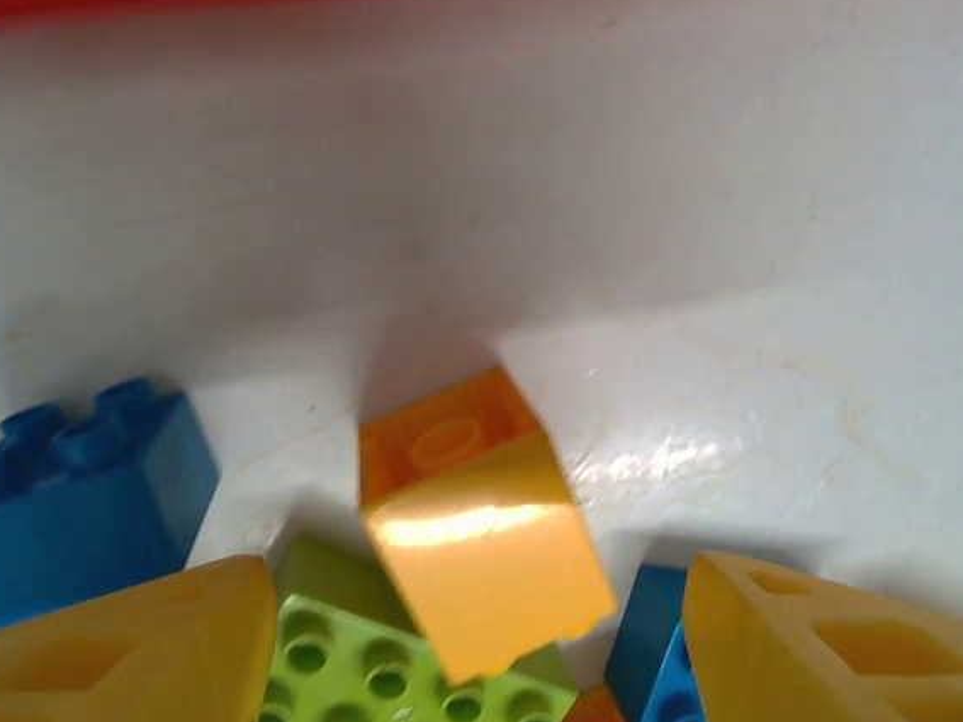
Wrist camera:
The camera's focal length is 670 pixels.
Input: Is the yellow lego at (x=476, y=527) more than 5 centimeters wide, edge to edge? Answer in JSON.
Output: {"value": false}
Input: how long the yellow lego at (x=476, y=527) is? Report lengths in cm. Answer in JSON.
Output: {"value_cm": 5}
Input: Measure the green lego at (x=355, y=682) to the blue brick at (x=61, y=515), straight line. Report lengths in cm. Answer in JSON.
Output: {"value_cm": 6}
